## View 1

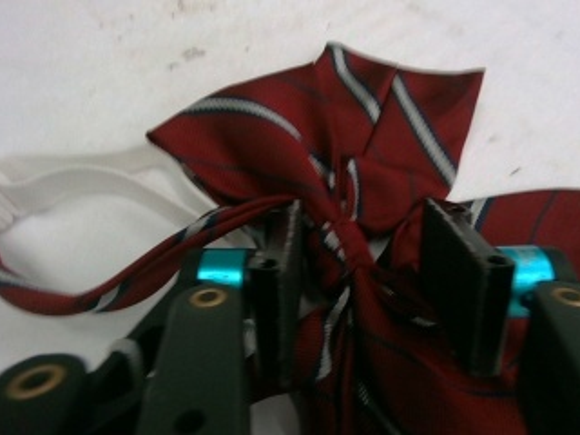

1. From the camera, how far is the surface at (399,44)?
6.3 inches
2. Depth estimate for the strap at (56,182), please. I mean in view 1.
4.6 inches
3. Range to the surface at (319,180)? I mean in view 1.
3.7 inches
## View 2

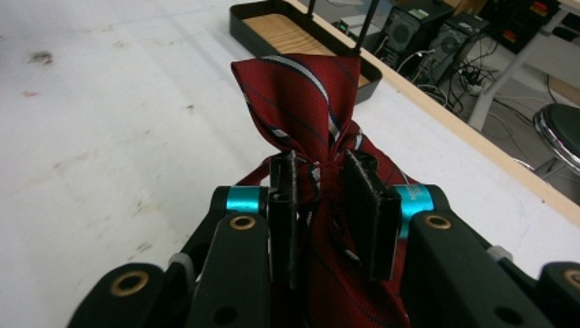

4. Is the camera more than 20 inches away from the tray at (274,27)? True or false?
false
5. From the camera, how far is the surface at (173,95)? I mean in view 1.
5.7 inches
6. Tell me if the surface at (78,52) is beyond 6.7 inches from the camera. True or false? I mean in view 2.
true
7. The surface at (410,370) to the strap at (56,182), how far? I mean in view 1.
4.2 inches
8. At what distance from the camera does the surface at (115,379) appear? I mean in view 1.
2.4 inches
